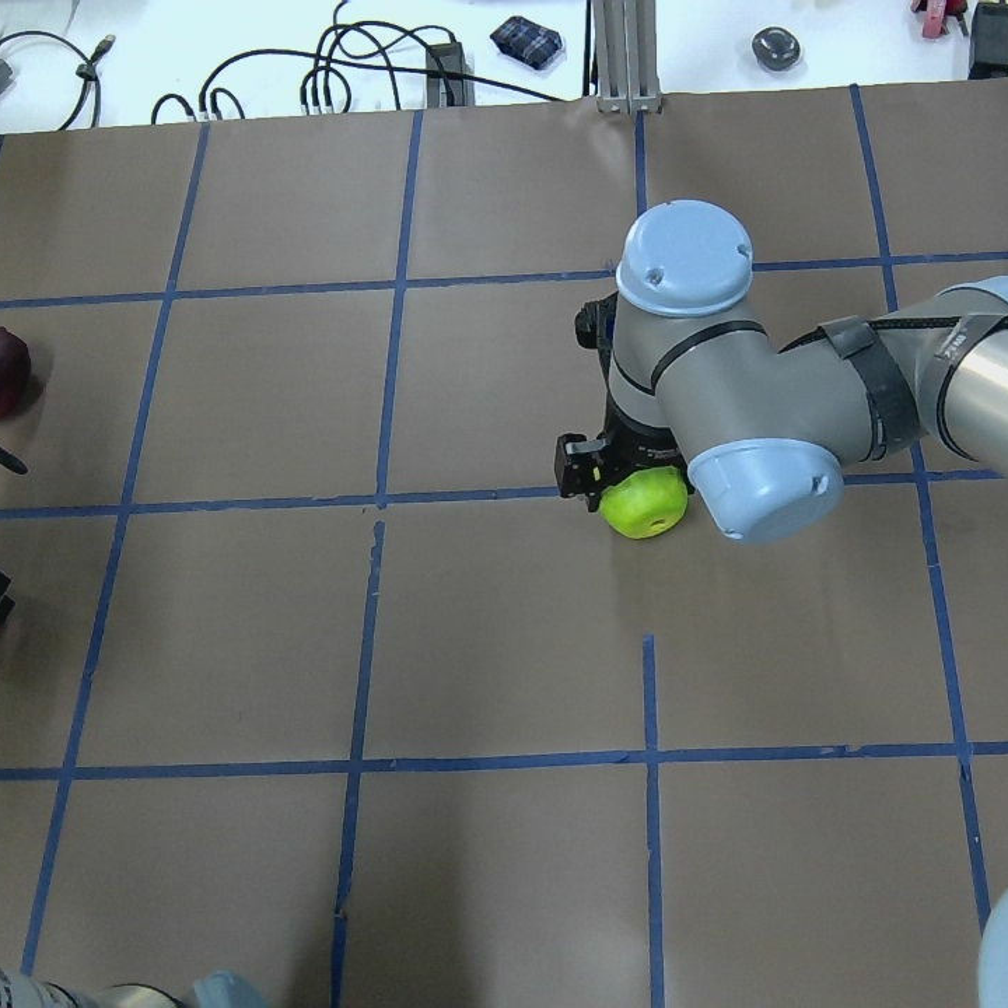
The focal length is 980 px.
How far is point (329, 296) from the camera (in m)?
0.996
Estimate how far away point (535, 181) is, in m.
1.039
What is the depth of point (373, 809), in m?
0.781
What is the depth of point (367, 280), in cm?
100.0
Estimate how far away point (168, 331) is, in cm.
98.9
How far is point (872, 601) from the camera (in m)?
0.831
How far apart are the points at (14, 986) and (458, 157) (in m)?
0.867
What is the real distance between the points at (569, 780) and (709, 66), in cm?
89.0
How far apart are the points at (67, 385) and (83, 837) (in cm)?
44.1
